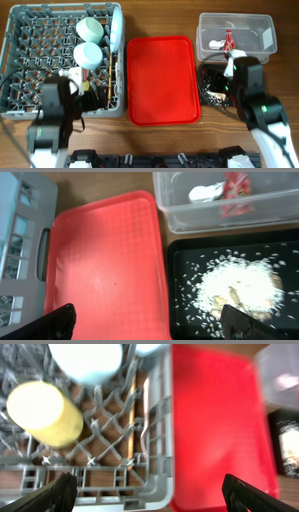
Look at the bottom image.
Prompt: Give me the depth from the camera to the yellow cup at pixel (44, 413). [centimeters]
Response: Roughly 17.1 centimeters from the viewpoint.

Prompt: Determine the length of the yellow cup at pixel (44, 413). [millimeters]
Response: Approximately 106 millimeters.

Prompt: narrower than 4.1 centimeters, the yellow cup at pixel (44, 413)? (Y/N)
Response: N

